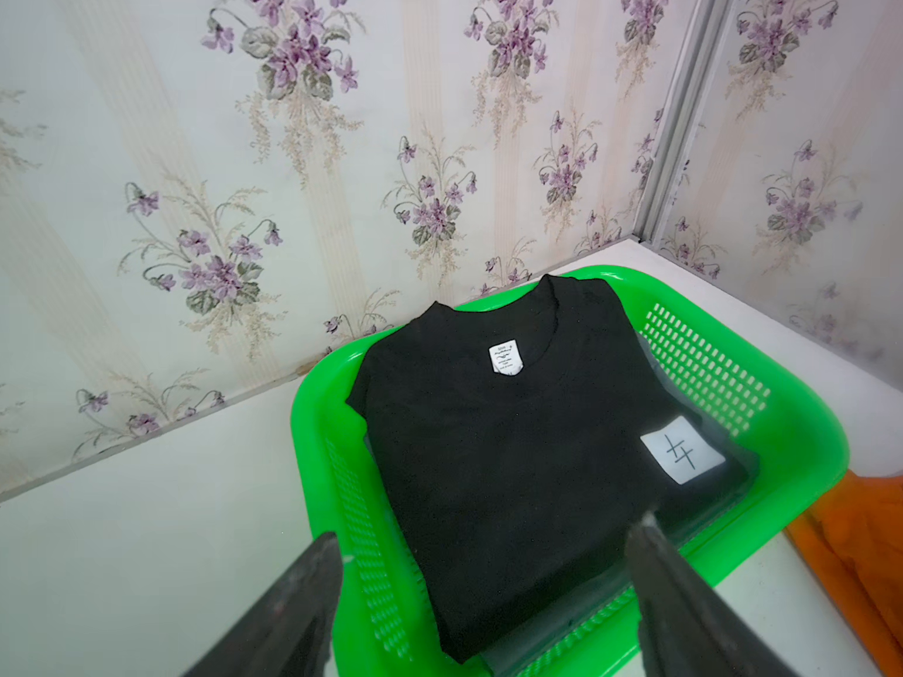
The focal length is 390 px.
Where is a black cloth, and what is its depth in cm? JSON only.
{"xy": [521, 473], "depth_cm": 31.1}
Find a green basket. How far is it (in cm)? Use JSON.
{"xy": [775, 417], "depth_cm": 32.9}
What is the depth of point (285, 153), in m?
0.354
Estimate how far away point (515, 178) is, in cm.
52.4
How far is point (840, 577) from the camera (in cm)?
30.3
